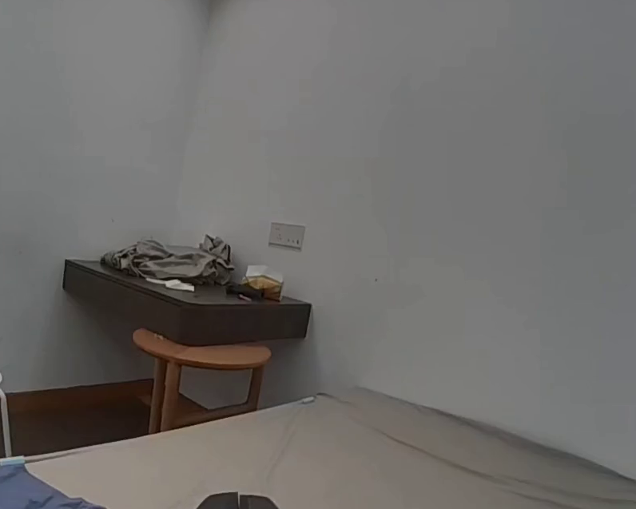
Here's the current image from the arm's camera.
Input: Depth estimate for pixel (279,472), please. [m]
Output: 0.857 metres
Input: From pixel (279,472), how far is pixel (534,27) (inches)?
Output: 61.4 inches
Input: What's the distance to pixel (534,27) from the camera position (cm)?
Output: 135.4 centimetres
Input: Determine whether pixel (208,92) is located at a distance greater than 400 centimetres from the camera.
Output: No
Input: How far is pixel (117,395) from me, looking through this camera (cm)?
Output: 213.7 centimetres
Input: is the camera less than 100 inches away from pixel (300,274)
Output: Yes
